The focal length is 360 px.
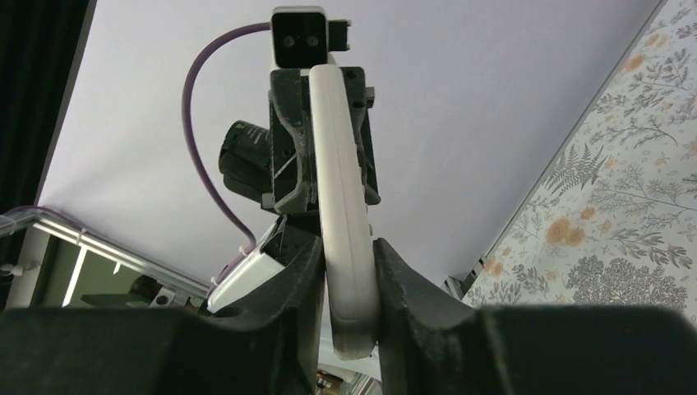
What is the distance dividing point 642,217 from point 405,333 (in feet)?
1.636

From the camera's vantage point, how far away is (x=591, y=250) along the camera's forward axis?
476mm

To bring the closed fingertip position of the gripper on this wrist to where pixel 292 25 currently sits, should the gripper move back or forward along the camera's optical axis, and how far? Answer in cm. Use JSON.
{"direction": "forward", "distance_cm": 11.3}

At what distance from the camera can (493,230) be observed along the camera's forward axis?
79.6cm

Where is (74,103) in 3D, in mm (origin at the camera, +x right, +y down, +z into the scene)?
(-580, -205, 735)

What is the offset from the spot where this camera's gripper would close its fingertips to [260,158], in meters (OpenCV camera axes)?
(-0.082, -0.057, 0.170)

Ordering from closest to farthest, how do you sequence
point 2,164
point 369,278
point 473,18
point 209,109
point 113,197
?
1. point 369,278
2. point 473,18
3. point 209,109
4. point 113,197
5. point 2,164

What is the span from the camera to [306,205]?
0.221 m

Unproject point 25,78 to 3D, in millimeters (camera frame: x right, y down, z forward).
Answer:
(-1270, -477, 1368)

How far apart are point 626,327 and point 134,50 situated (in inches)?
34.21

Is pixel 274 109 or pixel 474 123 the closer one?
pixel 274 109

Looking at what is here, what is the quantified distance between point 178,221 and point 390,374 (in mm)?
823

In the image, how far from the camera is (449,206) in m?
0.782

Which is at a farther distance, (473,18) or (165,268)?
(165,268)

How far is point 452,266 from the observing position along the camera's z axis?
32.48 inches

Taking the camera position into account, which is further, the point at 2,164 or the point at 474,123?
the point at 2,164

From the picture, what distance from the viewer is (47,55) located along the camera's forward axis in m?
1.411

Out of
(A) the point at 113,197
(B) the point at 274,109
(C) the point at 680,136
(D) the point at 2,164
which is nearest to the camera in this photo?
(B) the point at 274,109

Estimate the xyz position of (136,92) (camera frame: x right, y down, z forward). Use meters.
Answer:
(-0.443, -0.224, 0.725)

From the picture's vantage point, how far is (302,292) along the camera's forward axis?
0.290 feet

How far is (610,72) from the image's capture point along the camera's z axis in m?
0.648

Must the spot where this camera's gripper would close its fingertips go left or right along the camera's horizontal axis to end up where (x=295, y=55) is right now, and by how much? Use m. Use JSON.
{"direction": "left", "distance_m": 0.043}

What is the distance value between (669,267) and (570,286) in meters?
0.126

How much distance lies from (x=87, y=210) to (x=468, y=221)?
866 mm

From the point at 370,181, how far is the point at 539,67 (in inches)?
24.82

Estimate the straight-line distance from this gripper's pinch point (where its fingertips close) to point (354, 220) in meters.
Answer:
0.030

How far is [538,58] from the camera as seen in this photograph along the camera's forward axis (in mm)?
689
